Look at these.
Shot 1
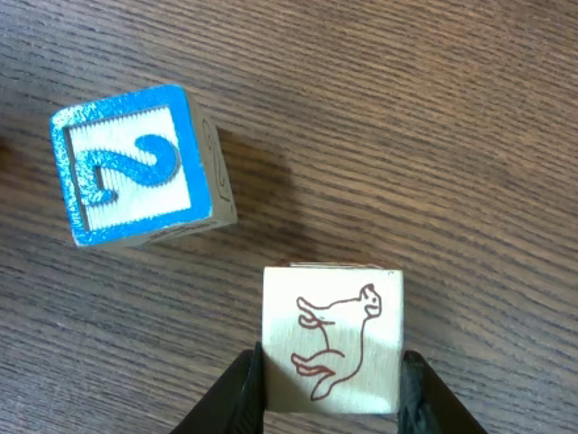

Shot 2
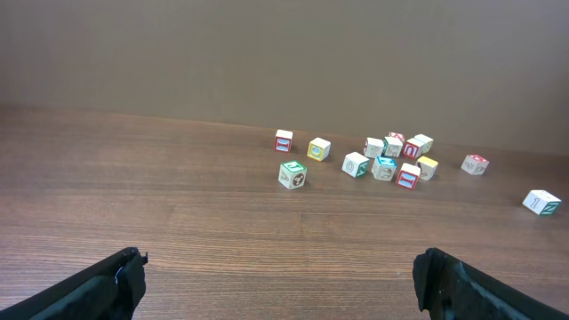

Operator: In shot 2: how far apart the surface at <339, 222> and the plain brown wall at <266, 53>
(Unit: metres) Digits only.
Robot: 0.353
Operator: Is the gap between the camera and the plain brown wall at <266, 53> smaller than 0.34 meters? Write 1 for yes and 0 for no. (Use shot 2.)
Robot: 0
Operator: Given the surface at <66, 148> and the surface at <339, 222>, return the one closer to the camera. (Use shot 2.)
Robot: surface at <339, 222>
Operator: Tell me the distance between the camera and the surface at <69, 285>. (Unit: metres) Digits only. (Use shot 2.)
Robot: 0.066
